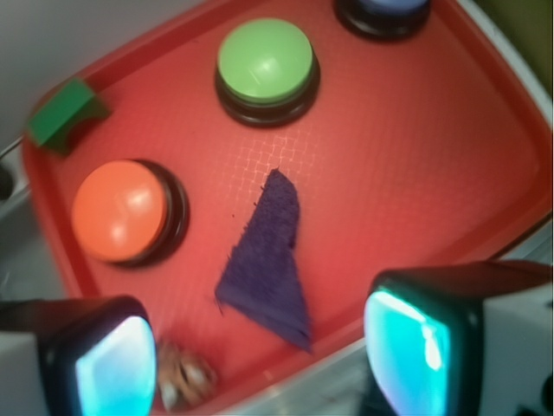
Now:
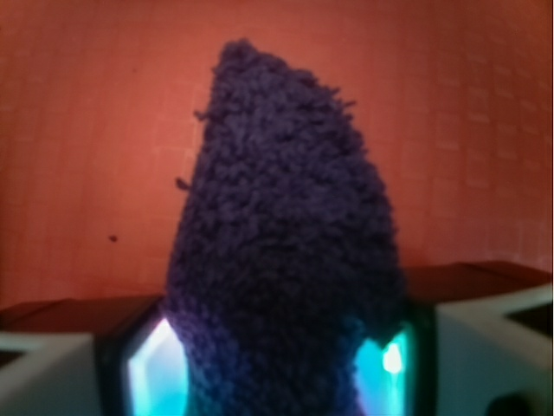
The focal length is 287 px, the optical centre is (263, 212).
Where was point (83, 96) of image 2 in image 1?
[222, 168]
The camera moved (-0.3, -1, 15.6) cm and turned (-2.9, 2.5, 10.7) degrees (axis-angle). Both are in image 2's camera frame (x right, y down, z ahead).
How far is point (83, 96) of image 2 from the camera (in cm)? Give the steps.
Match in image 1: (222, 168)
Lens distortion: too large to triangulate
Depth by eye ≈ 7.1 cm
